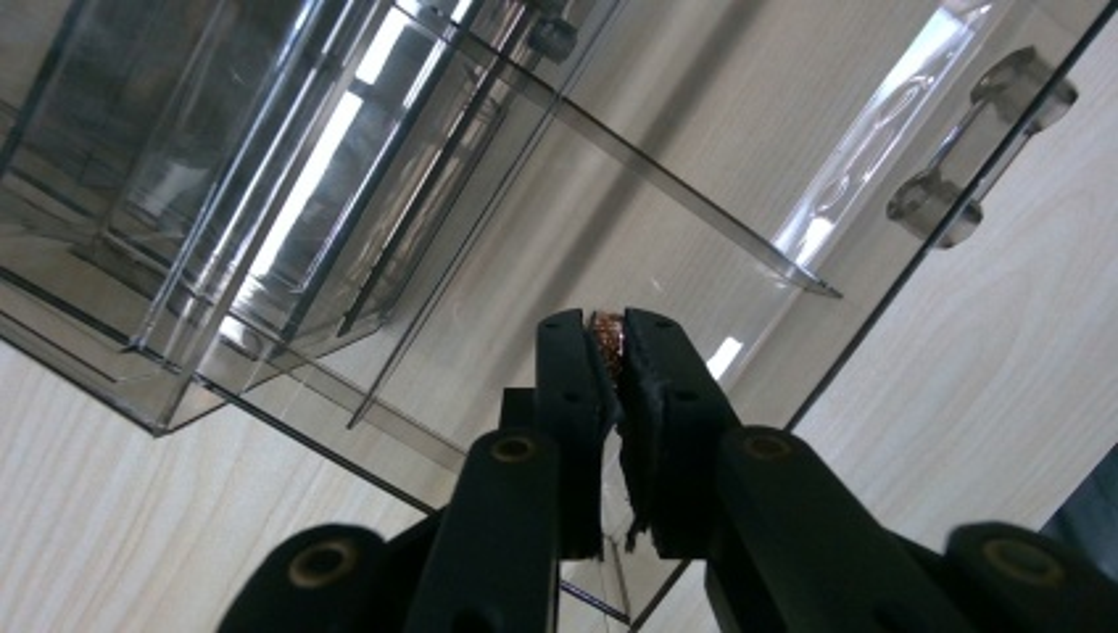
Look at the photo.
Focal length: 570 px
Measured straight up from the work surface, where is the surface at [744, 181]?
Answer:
0.0 centimetres.
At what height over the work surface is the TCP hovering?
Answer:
7.9 centimetres.
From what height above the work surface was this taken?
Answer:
19.0 centimetres.
